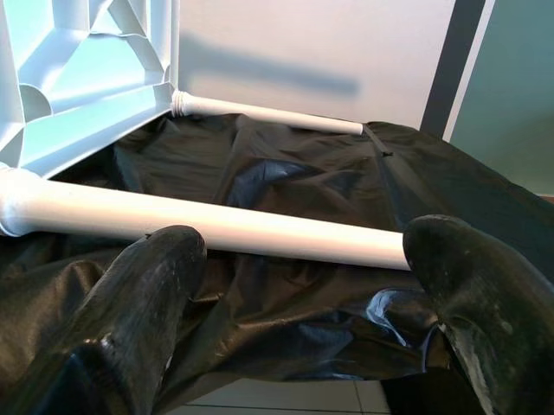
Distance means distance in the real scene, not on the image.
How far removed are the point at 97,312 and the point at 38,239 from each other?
210mm

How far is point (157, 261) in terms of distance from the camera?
0.075m

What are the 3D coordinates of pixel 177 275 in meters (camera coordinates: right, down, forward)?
(-0.022, 0.017, 0.079)

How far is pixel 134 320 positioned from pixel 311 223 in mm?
186

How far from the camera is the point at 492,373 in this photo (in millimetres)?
68

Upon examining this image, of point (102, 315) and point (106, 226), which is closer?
point (102, 315)

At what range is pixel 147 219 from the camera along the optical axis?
22.1cm

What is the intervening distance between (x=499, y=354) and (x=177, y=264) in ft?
0.223

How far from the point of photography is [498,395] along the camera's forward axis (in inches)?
2.61

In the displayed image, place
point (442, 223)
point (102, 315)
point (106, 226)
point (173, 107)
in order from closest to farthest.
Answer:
point (102, 315)
point (442, 223)
point (106, 226)
point (173, 107)

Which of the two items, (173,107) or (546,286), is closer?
(546,286)

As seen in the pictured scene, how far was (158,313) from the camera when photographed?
71mm

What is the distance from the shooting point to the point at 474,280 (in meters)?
0.072

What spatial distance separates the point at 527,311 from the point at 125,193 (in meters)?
0.226

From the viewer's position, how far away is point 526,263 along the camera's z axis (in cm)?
6.9

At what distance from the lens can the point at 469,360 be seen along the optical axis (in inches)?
2.89

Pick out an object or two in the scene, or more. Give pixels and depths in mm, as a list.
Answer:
- ribbed collar [179, 104]: 723 mm

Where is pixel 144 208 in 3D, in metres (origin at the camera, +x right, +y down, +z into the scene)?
(-0.083, 0.004, 0.223)
